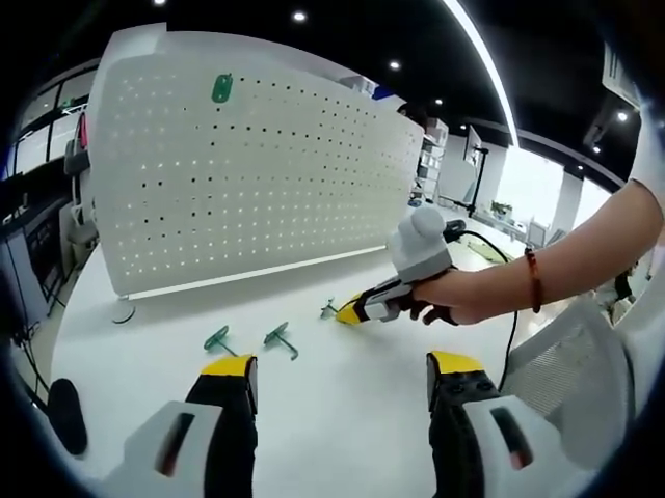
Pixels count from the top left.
The range from the camera to the surface at <463, 172> is 177 inches.
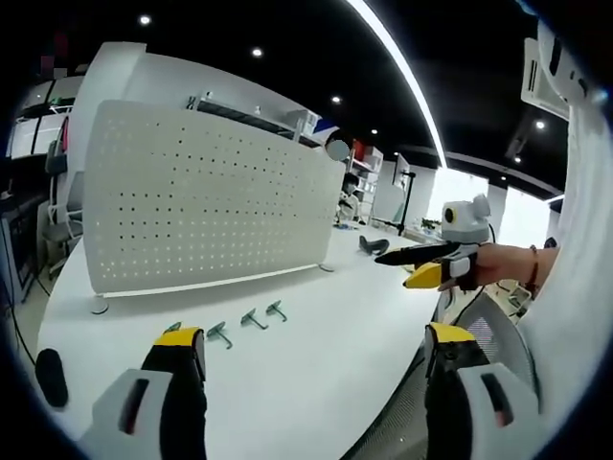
The range from the camera to the surface at <219, 228> is 16 inches.
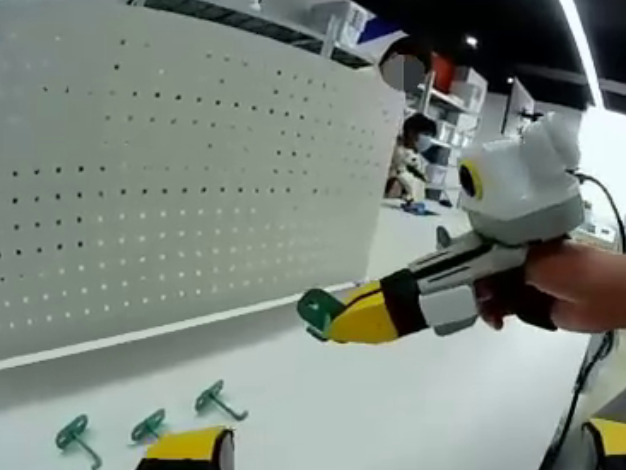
The range from the camera to the surface at <253, 204> is 19 inches.
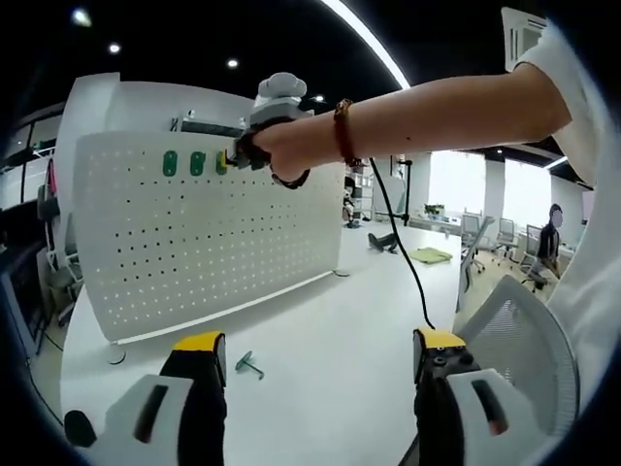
The range from the camera to the surface at <294, 349> is 13 inches.
